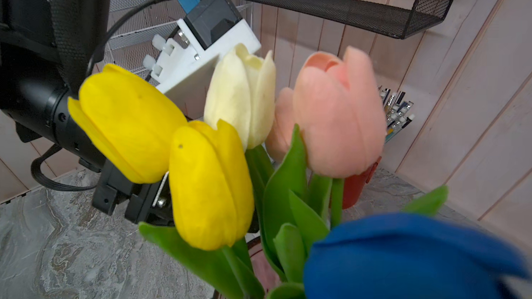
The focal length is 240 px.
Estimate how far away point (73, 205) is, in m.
0.48
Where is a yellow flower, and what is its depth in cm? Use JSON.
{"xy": [129, 120], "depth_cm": 9.1}
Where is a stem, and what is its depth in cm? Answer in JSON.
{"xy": [337, 187], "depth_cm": 10.1}
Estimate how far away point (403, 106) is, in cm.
32.3
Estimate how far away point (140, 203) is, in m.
0.14
